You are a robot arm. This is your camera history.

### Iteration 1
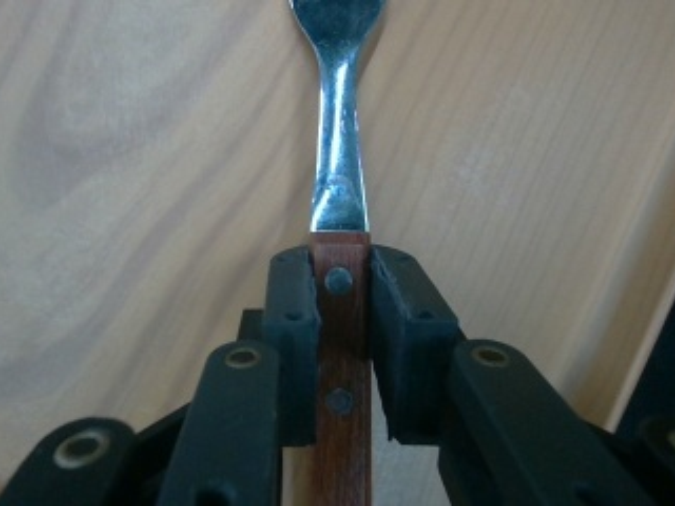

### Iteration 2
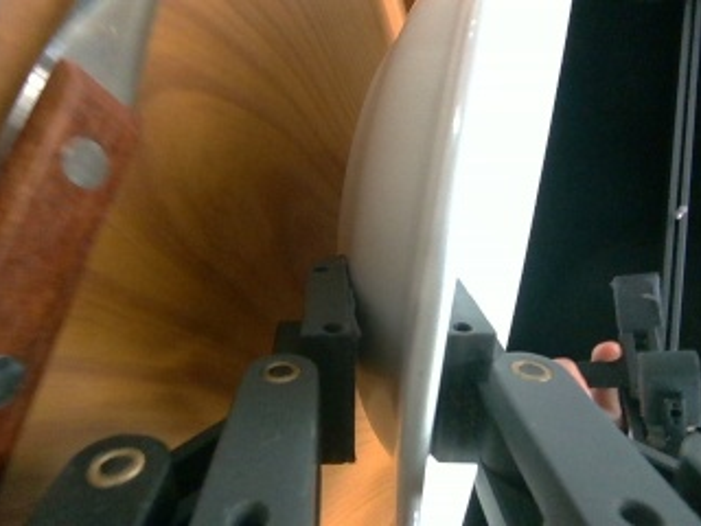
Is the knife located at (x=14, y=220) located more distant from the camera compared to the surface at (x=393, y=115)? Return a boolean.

False

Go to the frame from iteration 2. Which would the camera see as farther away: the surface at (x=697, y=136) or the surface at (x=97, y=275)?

The surface at (x=697, y=136) is more distant.

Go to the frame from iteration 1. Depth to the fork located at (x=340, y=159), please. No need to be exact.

Somewhere near 10 centimeters.

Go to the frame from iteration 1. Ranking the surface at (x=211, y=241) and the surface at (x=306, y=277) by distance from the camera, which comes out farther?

That would be the surface at (x=211, y=241).

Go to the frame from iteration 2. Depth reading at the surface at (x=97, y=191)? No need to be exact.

About 6 centimeters.

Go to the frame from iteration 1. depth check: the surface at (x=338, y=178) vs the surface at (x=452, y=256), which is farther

Looks like the surface at (x=452, y=256).

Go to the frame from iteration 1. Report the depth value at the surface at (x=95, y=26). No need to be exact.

Around 10 centimeters.

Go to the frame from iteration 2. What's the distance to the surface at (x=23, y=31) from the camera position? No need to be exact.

Its depth is about 6 centimeters.

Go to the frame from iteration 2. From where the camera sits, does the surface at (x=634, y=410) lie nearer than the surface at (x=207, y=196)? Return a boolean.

False

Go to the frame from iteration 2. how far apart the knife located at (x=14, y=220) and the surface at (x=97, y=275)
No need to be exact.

About 3 centimeters.

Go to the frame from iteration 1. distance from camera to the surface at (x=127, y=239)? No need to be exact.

Its depth is about 10 centimeters.

